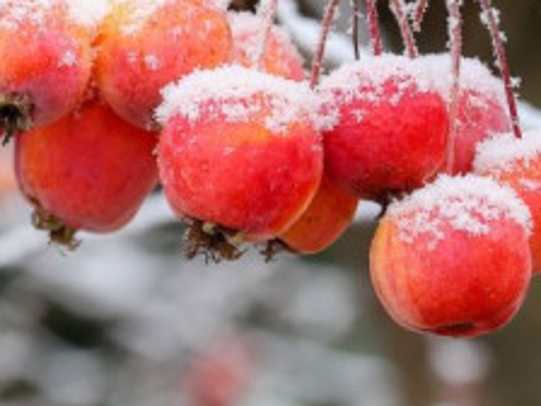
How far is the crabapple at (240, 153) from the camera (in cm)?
57.0
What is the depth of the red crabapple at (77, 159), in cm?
59.8
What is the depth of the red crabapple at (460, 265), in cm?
57.6
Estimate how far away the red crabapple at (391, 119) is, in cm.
58.1
